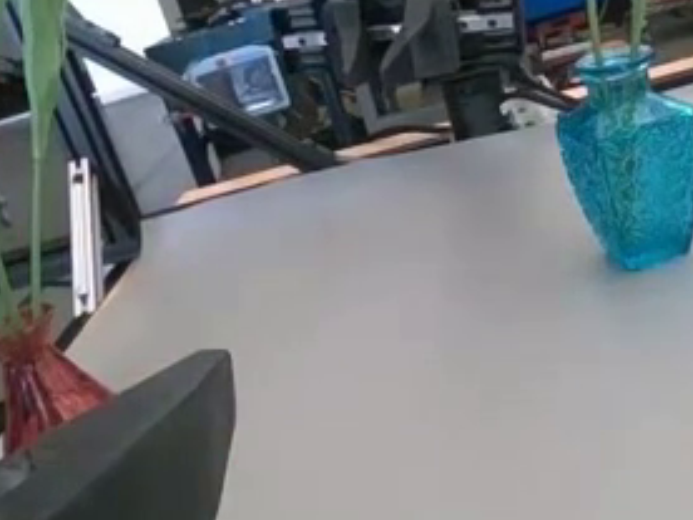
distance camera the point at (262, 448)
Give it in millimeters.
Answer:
446
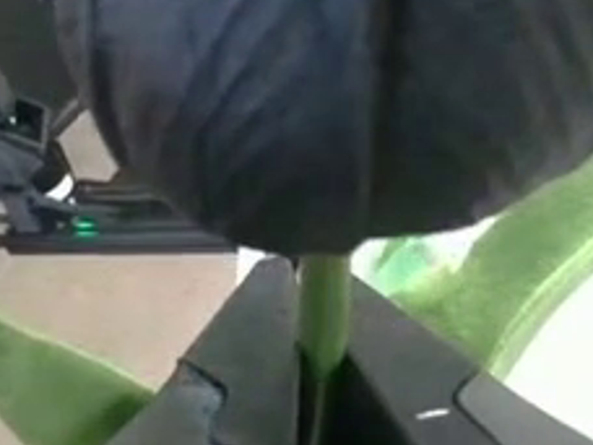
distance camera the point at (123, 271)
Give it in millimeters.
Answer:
2115
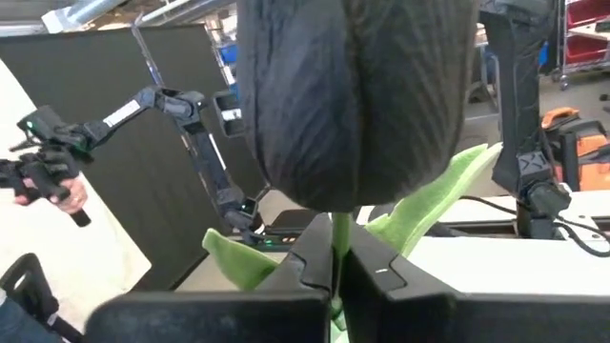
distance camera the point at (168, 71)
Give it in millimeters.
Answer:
2369
